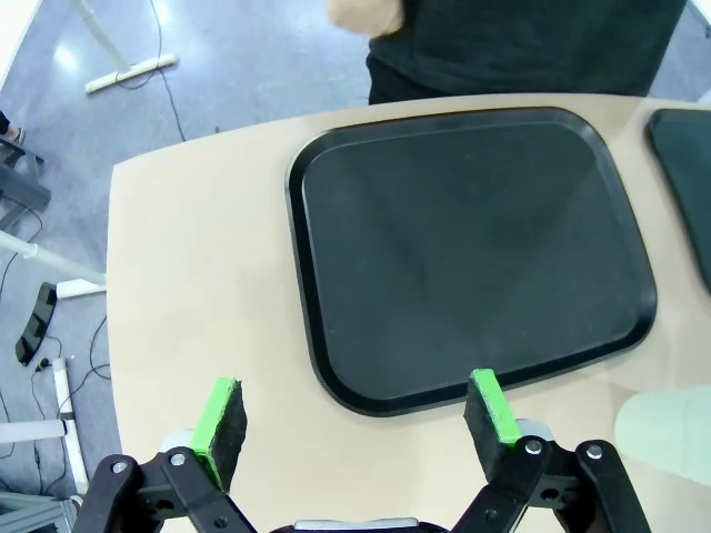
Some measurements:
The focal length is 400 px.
<question>Would you say the surface at x=636, y=299 lies more than 20 centimeters from where the camera is? Return a boolean.</question>
<answer>true</answer>
<question>Tell me the distance from the viewpoint to the surface at x=376, y=225.</question>
<answer>It's roughly 36.1 centimeters from the lens.</answer>
<question>Could you estimate how far the surface at x=44, y=272 is from the camera?</question>
<answer>It's about 129.1 centimeters away.</answer>
<question>Checking: how far is the surface at x=339, y=468 from my camera right now?</question>
<answer>Roughly 31.3 centimeters.</answer>
<question>How much is the distance from the surface at x=636, y=299 to the surface at x=44, y=272?</question>
<answer>181.1 centimeters or so.</answer>
<question>Need the closer of the surface at x=257, y=415 and the surface at x=626, y=92 to the camera.</question>
<answer>The surface at x=257, y=415 is nearer the lens.</answer>
<question>How much distance separates the camera from the surface at x=658, y=348?</question>
<answer>About 32.8 centimeters.</answer>
